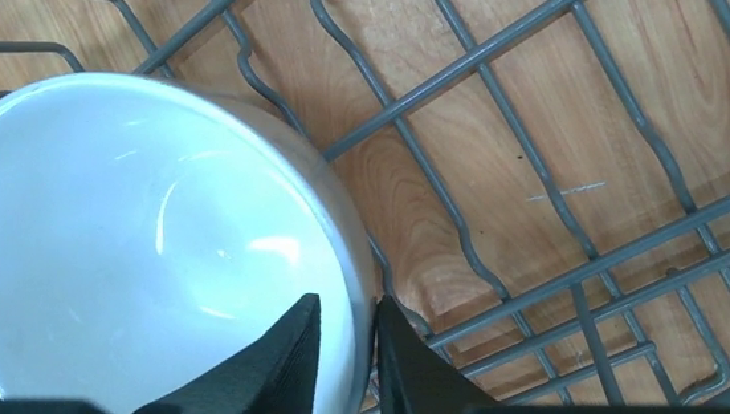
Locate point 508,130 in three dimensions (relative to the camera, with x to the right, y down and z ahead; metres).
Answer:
(0.042, -0.022, 0.169)

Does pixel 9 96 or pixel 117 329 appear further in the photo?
pixel 117 329

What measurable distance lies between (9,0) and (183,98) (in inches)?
5.50

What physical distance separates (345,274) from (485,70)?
0.263 feet

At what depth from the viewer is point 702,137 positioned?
0.155m

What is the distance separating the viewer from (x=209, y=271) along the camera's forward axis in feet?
0.619

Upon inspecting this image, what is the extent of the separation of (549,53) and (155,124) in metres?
0.111

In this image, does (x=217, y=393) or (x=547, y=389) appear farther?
(x=547, y=389)

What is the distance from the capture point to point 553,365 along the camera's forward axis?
0.182 m

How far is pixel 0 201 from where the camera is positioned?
0.146m

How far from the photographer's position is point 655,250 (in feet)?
0.543

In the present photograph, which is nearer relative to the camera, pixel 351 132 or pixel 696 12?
pixel 696 12

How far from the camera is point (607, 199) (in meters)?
0.166

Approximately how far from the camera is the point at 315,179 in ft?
0.410

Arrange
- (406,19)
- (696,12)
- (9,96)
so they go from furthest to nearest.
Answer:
(406,19) → (696,12) → (9,96)

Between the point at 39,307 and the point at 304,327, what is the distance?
0.300 feet

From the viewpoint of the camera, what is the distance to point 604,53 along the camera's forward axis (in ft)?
0.508

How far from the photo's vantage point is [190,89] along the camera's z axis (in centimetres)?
12.0

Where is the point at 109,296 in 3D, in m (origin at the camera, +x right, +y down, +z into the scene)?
(-0.080, 0.028, 0.176)

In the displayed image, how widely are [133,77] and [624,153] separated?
12.9 cm

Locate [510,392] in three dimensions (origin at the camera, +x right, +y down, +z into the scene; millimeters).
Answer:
(49, 63, 189)

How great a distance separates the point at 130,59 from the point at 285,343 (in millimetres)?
138

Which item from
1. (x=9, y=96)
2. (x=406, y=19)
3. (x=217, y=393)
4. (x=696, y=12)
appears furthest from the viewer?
(x=406, y=19)
